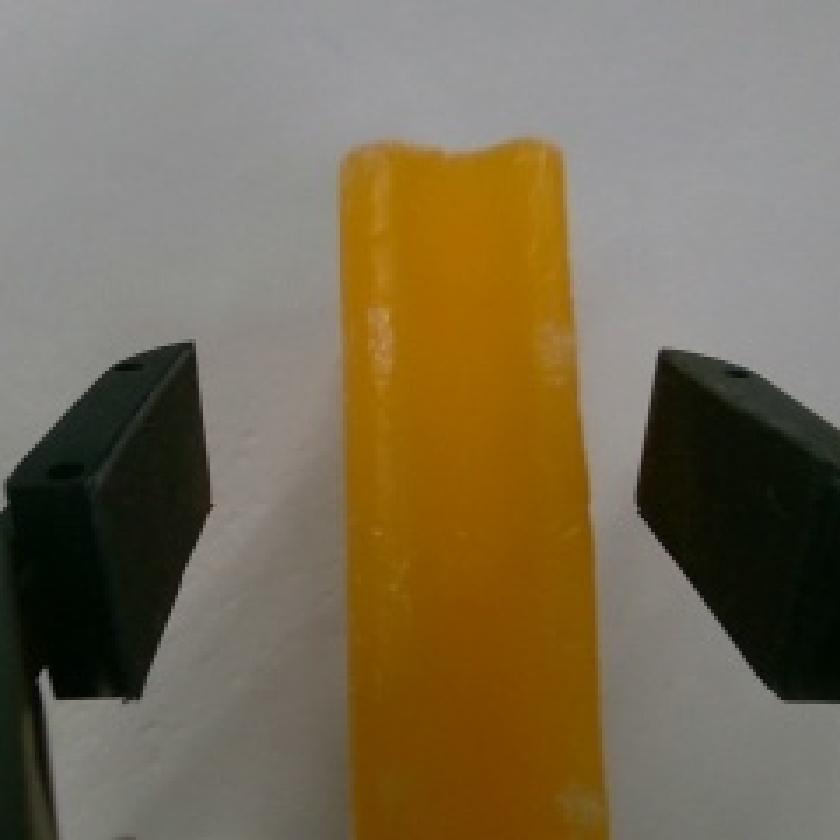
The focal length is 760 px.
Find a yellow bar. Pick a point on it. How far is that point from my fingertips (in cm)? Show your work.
Where the fingertips would meet: at (408, 387), depth ≈ 10.8 cm
Yellow bar: at (474, 715), depth ≈ 8.6 cm
Forward = object depth - fingertip depth = 8.6 - 10.8 = -2.2 cm
Right of the fingertips ≈ 0.7 cm
Down from the fingertips ≈ 3.8 cm
Distance = √(forward² + right² + down²) = √((-2.2)² + 0.7² + 3.8²) = 4.4 cm
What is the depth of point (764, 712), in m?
0.149
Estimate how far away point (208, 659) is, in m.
0.150
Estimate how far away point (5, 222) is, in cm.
16.7
